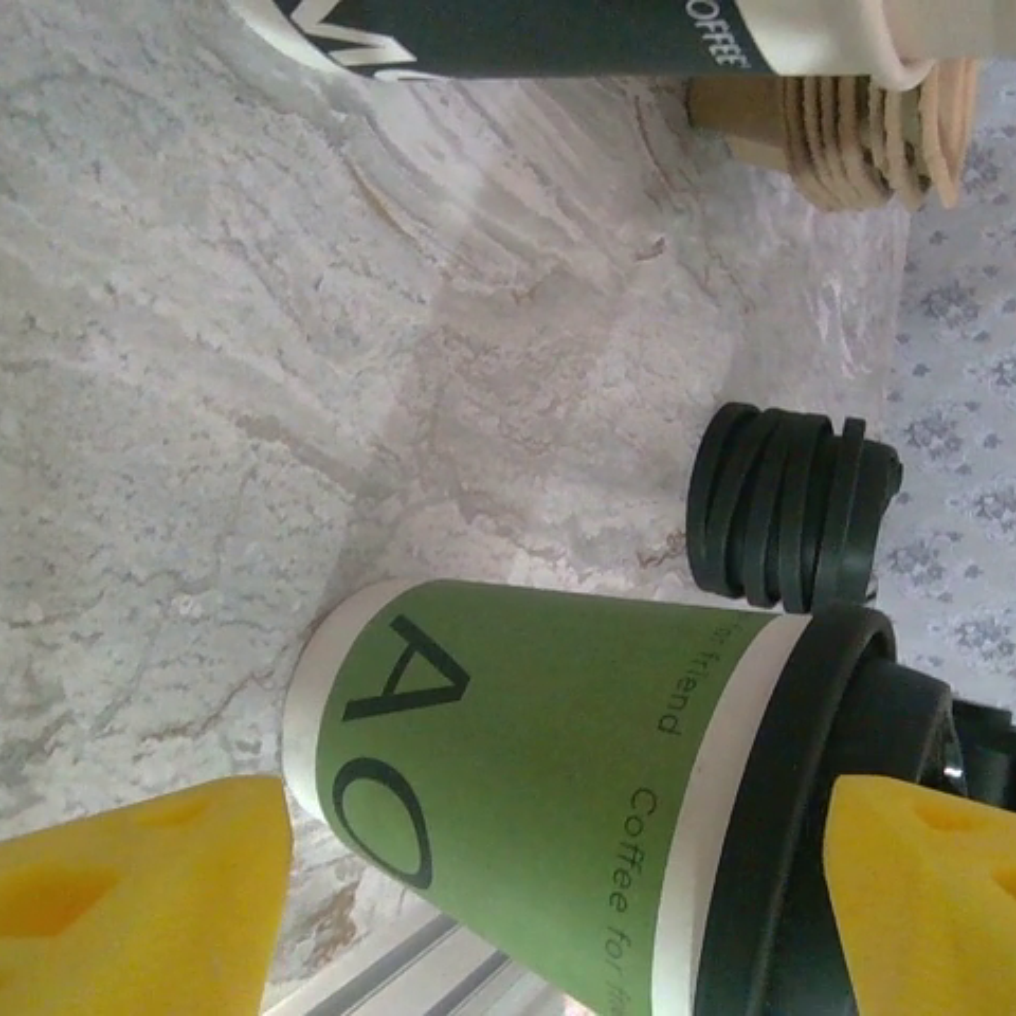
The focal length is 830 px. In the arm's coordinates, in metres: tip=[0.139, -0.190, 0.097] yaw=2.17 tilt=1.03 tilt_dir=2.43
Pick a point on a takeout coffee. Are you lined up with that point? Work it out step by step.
Takeout coffee: at (557, 784)
Spot straight below the gripper: (99, 649)
Gap right in the picture ≈ 0.030 m
Gap up in the picture ≈ -0.017 m
Picture right, in the arm's axes = (cos(yaw), sin(yaw)) = (cos(2.17), sin(2.17)) = (-0.564, 0.826)
Picture up, in the arm's axes = (-sin(yaw), cos(yaw)) = (-0.826, -0.564)
Move = gap right · picture right + gap up · picture up = 0.030 · (-0.564, 0.826) + (-0.017) · (-0.826, -0.564) = (-0.003, 0.034) m
Target = tip + move = (0.139, -0.190) + (-0.003, 0.034) = (0.136, -0.156) m
Length of the move = √((-0.003)² + 0.034²) = 0.034 m
Lined up (within 0.02 m)? 0.034 ≥ 0.02, so no
